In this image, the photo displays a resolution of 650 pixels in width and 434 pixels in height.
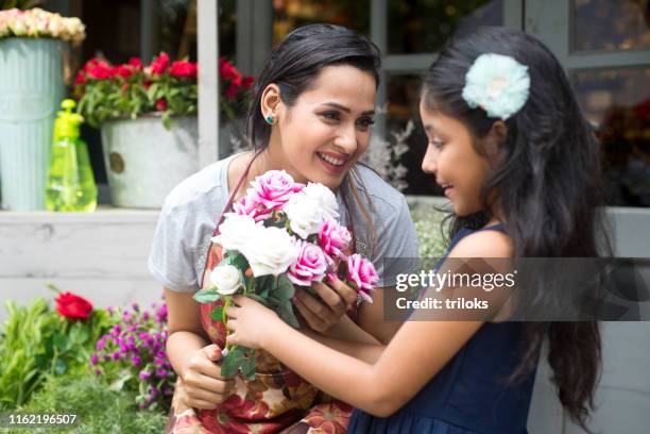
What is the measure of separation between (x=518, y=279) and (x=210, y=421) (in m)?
0.93

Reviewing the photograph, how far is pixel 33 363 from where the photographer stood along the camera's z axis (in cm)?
316

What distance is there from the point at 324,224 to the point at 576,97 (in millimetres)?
596

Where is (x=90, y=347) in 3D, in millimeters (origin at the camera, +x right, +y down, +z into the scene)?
(-997, 554, 3268)

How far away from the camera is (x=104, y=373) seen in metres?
3.06

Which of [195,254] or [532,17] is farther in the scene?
[532,17]

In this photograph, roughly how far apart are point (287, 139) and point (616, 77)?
407cm

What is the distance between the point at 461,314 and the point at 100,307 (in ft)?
7.63

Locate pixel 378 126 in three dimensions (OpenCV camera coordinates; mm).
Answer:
(288, -487, 4117)

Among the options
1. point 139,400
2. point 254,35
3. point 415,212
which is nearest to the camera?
point 139,400

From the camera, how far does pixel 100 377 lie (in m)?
3.04

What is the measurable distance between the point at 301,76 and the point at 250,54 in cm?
262

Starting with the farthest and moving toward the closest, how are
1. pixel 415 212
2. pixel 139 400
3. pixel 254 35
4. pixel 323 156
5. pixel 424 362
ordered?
pixel 254 35 → pixel 415 212 → pixel 139 400 → pixel 323 156 → pixel 424 362

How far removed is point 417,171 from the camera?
407 cm

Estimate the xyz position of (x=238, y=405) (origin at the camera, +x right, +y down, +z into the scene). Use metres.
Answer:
(-0.23, 0.49, 2.00)

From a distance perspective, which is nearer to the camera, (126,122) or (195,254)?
(195,254)

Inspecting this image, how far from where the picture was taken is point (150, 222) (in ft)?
11.4

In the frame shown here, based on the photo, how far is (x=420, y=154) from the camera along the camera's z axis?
397 centimetres

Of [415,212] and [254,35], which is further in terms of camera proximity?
[254,35]

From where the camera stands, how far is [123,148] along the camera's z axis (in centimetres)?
371

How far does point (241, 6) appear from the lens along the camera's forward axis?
15.1ft

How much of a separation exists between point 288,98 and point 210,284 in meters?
0.55

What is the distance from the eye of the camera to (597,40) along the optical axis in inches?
188
